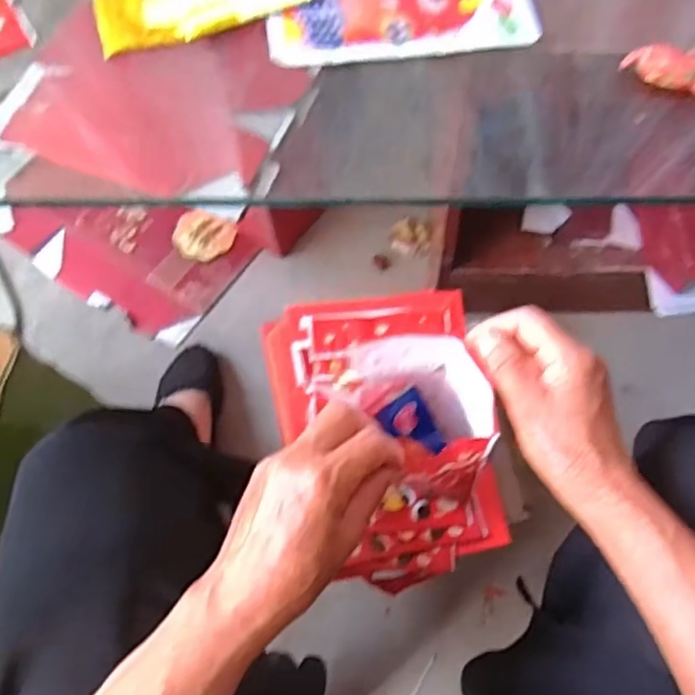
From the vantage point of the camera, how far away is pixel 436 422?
0.524 m

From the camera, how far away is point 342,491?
13.09 inches

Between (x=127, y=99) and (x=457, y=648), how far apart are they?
125.1 cm

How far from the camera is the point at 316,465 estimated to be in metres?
0.333

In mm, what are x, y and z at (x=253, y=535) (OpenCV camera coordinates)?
(-48, 102, 332)

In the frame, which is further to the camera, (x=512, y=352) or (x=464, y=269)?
(x=464, y=269)

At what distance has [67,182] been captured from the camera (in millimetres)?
1018

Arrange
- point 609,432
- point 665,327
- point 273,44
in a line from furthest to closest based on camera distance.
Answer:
point 665,327 → point 273,44 → point 609,432

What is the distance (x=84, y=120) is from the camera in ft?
4.738

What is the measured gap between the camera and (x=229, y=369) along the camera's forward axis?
35.12 inches

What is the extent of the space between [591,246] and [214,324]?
53.3cm

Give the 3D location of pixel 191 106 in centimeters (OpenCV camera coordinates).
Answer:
(-31.5, -49.9, 141.8)

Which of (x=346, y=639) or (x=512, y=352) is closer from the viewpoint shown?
(x=512, y=352)

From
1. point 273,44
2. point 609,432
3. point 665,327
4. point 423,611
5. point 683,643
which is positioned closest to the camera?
point 683,643

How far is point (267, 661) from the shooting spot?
57.0 cm

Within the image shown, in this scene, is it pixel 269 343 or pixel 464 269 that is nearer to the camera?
pixel 269 343

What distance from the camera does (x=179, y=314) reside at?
0.938 meters

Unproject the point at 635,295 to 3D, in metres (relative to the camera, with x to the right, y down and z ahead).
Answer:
(0.383, -0.067, 0.785)

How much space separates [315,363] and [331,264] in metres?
0.334

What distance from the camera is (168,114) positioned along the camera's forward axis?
1.438m

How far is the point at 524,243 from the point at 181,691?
0.663m

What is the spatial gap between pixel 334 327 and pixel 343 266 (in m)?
0.303

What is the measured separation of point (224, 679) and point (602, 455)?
0.228 metres
